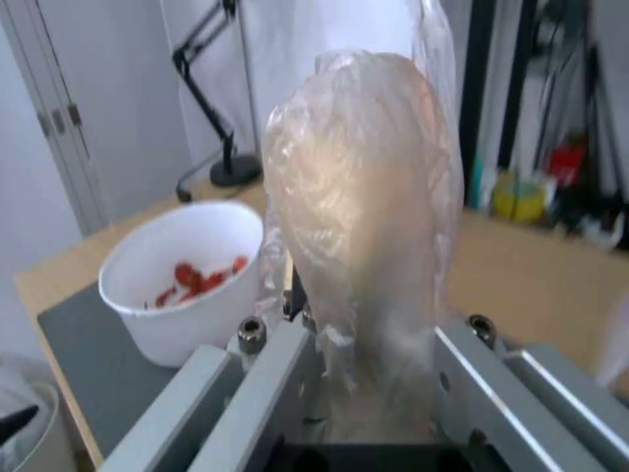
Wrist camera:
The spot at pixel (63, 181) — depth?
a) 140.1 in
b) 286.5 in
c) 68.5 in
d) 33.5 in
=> d)
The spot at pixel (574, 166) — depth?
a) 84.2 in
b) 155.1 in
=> a)
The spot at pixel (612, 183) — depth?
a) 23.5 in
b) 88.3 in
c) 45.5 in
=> b)
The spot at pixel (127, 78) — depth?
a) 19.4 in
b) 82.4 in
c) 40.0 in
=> c)
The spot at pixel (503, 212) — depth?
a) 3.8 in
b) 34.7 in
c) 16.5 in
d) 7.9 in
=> b)
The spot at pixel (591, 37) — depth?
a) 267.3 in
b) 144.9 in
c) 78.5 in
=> c)
